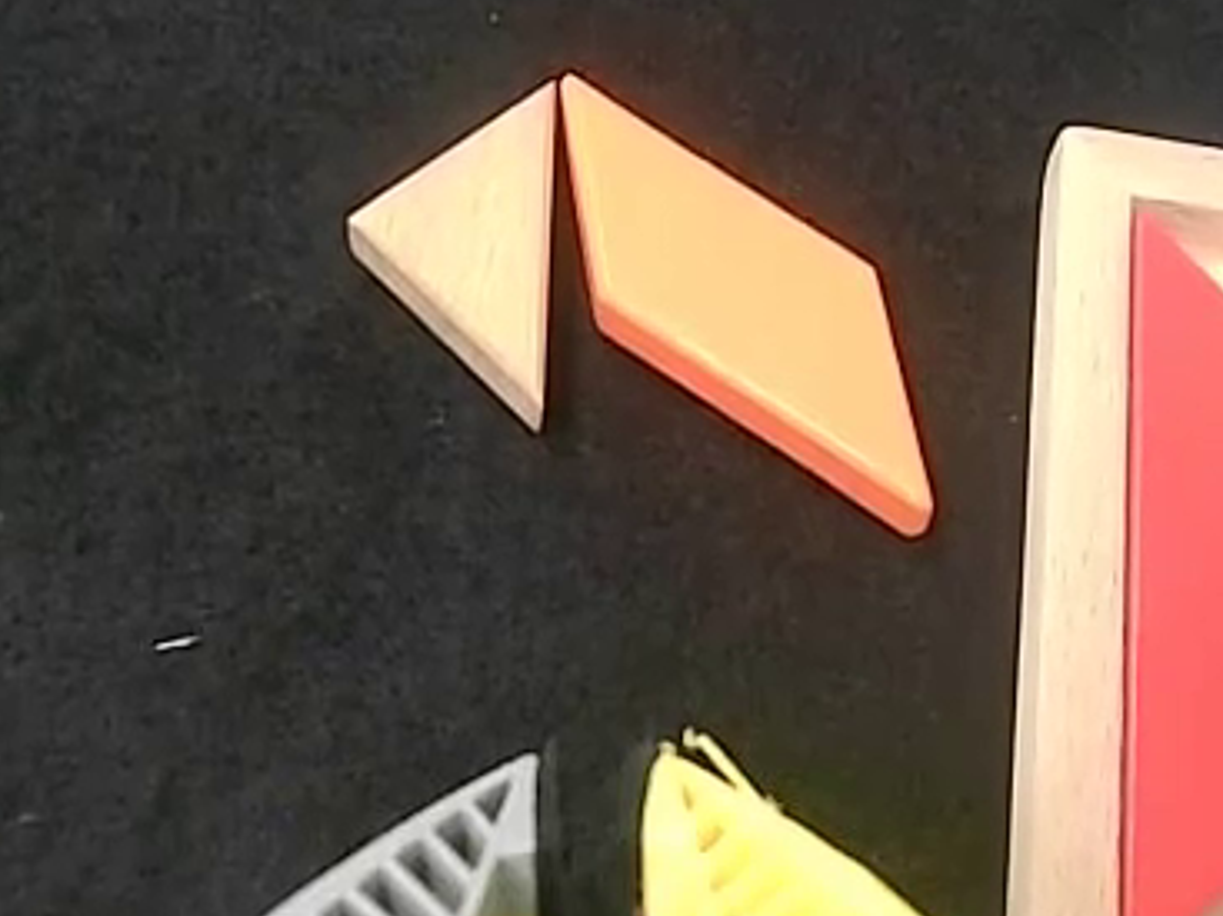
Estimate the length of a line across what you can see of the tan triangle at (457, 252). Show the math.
True span: about 2.5 cm
Endpoints: (350, 248), (546, 256)
Span in pixels = sqrt((546 - 350)^2 + (256 - 248)^2) = 196 px
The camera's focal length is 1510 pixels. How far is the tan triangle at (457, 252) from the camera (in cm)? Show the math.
Depth = focal length * true span / span in pixels = 1510 * 2.5 / 196 = 19.3 cm
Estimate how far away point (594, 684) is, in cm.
17.4
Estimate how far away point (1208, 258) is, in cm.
20.0
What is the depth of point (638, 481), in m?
0.184
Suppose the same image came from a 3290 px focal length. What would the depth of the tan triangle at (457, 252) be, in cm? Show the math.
Depth = focal length * true span / span in pixels = 3290 * 2.5 / 196 = 42.0 cm
